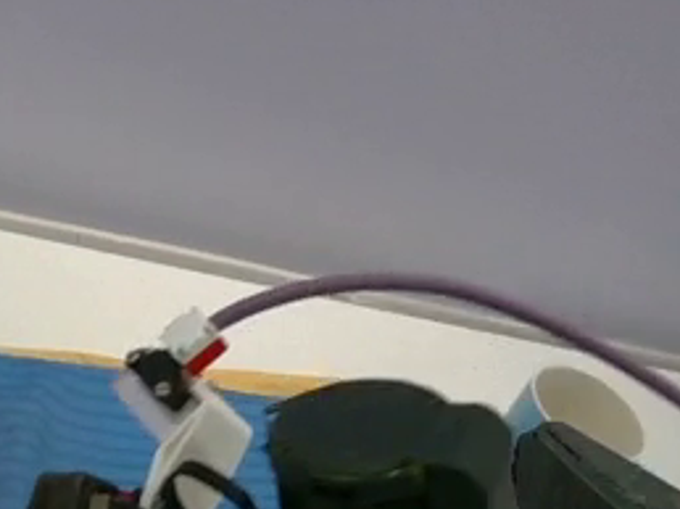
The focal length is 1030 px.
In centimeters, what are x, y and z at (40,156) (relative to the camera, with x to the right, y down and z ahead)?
(-21.8, -7.0, 74.4)

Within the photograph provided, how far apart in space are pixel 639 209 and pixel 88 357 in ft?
1.60

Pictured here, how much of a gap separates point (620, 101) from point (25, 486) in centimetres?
53.1

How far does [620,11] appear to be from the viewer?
0.77 metres

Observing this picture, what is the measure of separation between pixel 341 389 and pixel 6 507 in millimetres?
266

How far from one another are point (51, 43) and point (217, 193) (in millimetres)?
170

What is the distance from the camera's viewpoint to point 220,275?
2.624ft

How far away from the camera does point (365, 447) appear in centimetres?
29.4

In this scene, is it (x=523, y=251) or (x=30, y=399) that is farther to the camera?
(x=523, y=251)

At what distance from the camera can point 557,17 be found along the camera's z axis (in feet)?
2.49

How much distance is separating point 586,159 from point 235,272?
292mm

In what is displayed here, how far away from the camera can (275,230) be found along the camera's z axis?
82.3cm

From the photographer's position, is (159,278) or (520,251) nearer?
(159,278)

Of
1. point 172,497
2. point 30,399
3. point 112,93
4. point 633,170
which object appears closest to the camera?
point 172,497

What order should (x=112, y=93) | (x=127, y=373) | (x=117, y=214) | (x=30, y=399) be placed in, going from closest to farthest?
(x=127, y=373) < (x=30, y=399) < (x=112, y=93) < (x=117, y=214)

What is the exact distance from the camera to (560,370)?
676mm

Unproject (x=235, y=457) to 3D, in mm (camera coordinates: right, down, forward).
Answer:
(-40, 78, 390)

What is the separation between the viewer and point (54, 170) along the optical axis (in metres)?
0.75

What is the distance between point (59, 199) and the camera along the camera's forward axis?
0.77 m

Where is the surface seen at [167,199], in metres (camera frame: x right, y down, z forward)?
(-0.132, -0.041, 0.785)

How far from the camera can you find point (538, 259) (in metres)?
0.90

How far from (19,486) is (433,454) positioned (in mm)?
313

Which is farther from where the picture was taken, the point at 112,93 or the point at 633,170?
the point at 633,170
